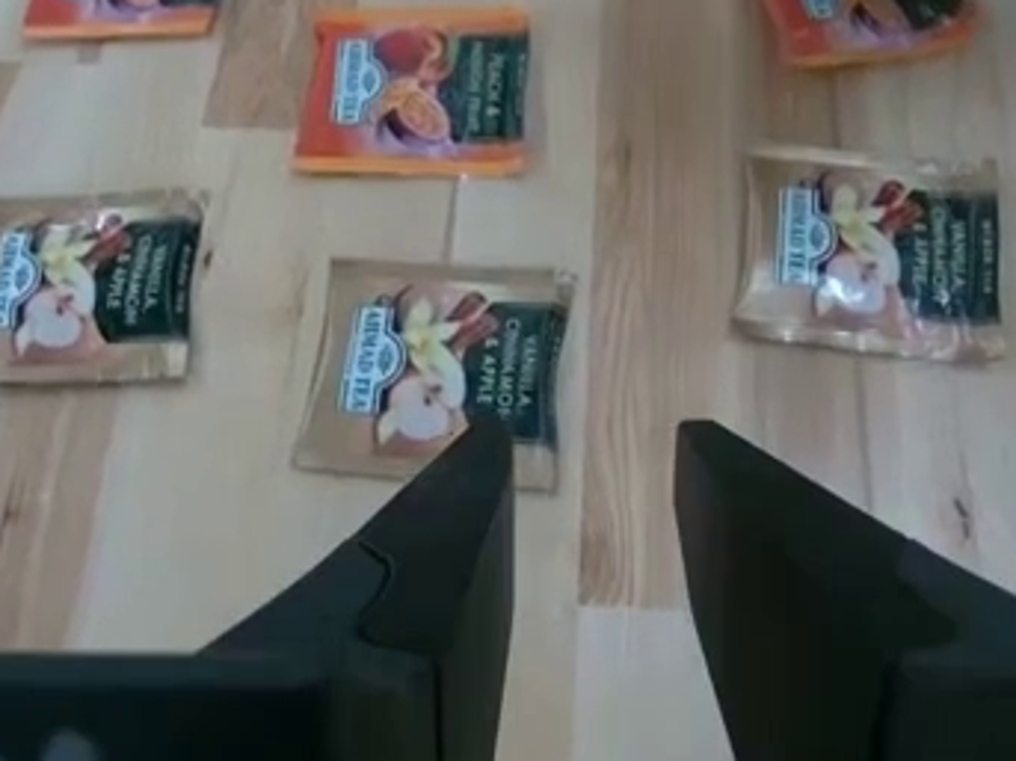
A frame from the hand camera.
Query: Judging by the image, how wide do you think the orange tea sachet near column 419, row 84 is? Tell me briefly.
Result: About 72 mm, judging by the image.
